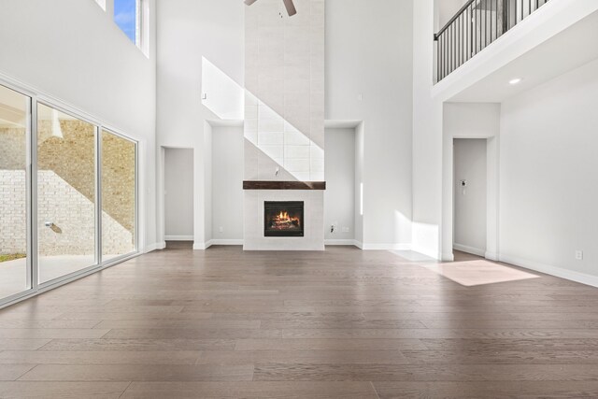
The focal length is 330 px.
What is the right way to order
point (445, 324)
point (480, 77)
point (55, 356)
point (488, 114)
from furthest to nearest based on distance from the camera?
point (488, 114) → point (480, 77) → point (445, 324) → point (55, 356)

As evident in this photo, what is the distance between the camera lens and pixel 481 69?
4531mm

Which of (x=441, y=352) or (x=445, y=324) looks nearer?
(x=441, y=352)

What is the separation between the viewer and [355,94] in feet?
22.5

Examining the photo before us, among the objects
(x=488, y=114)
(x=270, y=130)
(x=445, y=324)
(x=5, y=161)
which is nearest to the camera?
(x=445, y=324)

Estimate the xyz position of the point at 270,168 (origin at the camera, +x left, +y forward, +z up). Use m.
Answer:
(0.58, 6.73, 0.63)

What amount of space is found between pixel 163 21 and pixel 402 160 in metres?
5.71

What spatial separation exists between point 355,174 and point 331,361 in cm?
577

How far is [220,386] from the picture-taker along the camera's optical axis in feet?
5.80

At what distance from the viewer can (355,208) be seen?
747 centimetres

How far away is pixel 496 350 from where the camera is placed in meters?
2.20

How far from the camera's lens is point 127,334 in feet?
8.00

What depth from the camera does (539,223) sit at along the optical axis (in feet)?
15.8

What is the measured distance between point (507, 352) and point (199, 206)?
5.85 m

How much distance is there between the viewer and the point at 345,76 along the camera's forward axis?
6844 millimetres

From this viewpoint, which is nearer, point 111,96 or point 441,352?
point 441,352

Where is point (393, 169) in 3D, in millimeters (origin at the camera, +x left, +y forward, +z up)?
(-1988, 6891, 627)

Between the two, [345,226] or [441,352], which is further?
[345,226]

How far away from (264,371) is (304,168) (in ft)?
16.8

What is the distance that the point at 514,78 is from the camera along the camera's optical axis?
453cm

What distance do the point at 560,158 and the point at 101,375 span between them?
5.59 metres

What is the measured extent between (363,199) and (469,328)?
438 cm

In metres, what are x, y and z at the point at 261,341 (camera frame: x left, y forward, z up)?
(0.27, 2.33, -1.01)
